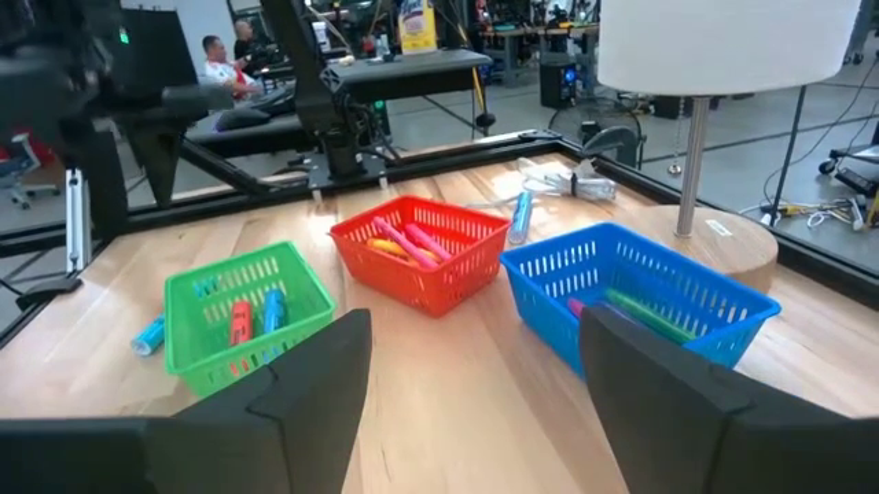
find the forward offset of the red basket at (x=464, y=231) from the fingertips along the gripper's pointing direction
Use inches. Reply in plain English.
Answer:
The approach depth from the fingertips to the red basket at (x=464, y=231) is about 13.3 inches.
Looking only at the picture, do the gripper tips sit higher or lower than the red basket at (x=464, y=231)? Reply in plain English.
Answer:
The gripper tips are lower in the picture.
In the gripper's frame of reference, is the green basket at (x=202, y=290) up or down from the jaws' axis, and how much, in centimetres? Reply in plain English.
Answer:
In gripper coordinates, the vertical correction needed to align with the green basket at (x=202, y=290) is 12.1 centimetres down.
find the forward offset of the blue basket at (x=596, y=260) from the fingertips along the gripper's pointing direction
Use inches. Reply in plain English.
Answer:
The approach depth from the fingertips to the blue basket at (x=596, y=260) is about 10.4 inches.
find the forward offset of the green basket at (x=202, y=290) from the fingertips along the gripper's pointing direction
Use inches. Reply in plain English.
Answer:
The approach depth from the fingertips to the green basket at (x=202, y=290) is about 10.6 inches.
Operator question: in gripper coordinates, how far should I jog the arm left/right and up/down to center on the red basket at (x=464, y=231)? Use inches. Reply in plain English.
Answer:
To center the red basket at (x=464, y=231) on the tool axis, the gripper moves 0.8 inches to the right and 3.4 inches down.
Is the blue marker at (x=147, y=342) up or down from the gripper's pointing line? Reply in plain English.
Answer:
In the gripper's own frame, pointing straight at the blue marker at (x=147, y=342) requires the gripper to move down.
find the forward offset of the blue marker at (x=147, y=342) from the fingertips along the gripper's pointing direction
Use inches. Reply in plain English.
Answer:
The approach depth from the fingertips to the blue marker at (x=147, y=342) is about 9.4 inches.
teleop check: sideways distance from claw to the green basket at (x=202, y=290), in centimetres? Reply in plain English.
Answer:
Compared with the fingertips, the green basket at (x=202, y=290) sits off to the side by 22.3 centimetres to the left.
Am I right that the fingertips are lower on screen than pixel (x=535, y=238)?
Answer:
Yes.
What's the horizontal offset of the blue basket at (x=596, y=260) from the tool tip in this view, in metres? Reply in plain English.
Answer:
To line the gripper up with the blue basket at (x=596, y=260), it needs to move 0.130 metres to the right.
